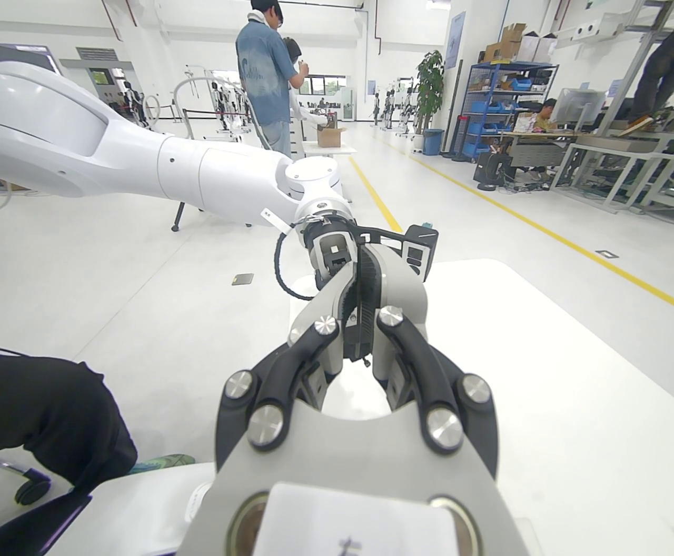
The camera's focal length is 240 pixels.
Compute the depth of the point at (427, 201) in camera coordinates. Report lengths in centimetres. 295.0 cm
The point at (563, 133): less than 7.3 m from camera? yes
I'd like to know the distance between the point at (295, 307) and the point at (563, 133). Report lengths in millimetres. 4153 mm
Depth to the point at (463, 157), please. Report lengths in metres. 4.619 m
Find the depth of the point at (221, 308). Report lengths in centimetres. 140.6 cm
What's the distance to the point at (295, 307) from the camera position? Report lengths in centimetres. 50.2 cm
